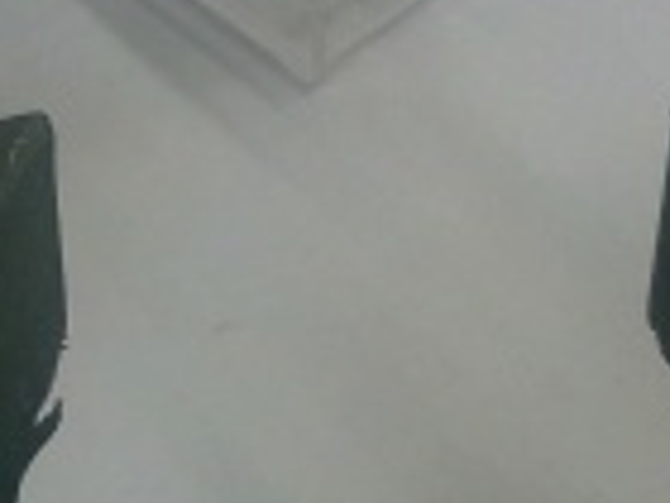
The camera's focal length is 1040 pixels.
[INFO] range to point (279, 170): 23cm.
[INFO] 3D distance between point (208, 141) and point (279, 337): 5cm.
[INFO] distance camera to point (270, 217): 22cm.
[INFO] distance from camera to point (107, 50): 25cm.
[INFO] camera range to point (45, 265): 9cm.
